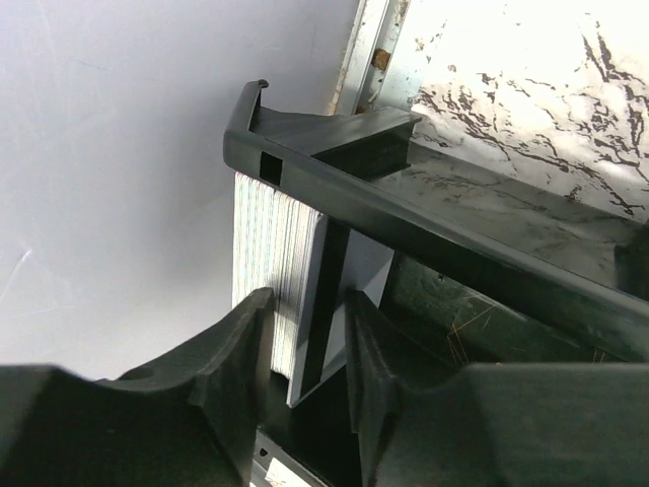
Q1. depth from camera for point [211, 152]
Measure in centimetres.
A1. 15.9 centimetres.

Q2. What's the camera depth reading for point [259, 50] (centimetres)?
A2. 14.9 centimetres.

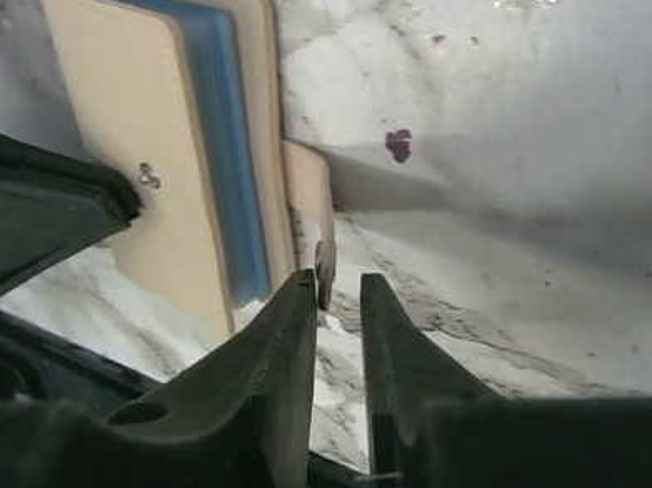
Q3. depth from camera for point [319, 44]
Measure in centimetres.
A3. 16.0 centimetres.

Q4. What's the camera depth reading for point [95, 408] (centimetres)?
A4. 41.1 centimetres.

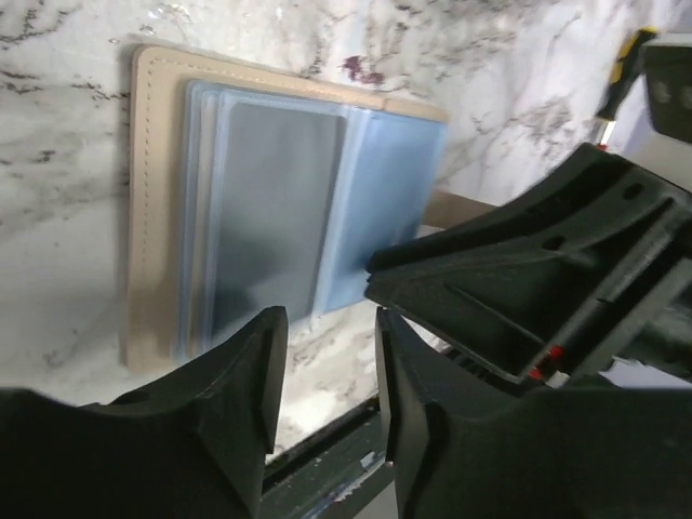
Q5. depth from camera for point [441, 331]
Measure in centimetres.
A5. 19.3 centimetres.

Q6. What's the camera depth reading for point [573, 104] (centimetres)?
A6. 36.4 centimetres.

